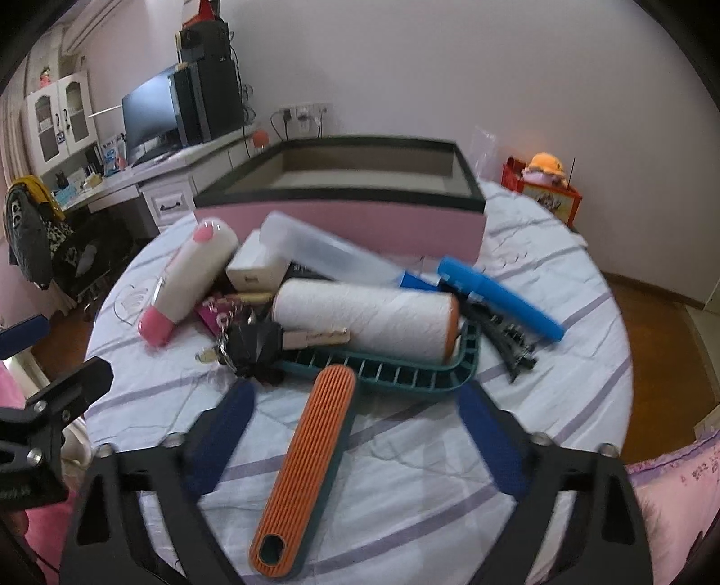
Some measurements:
**distance from camera to the spot at (275, 126), in m?**
Roughly 1.042 metres.

**What is the distance between the camera and the spot at (561, 471), in m?**
Roughly 0.048 metres.

**Please report the distance between the lens and the spot at (176, 163). Use m.**
Roughly 0.698 metres.

